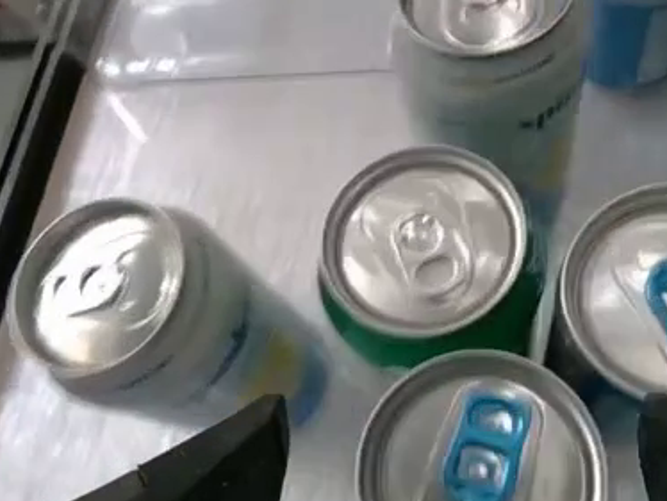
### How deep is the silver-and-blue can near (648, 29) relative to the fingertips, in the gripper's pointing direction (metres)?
0.183 m

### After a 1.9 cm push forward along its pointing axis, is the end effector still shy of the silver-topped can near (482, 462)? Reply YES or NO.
NO

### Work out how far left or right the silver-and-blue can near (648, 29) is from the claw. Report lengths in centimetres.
Right 9.2 cm

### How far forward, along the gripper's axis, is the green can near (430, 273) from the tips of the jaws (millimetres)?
48 mm

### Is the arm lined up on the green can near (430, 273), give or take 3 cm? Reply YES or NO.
YES

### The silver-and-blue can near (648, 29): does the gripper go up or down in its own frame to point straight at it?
Up

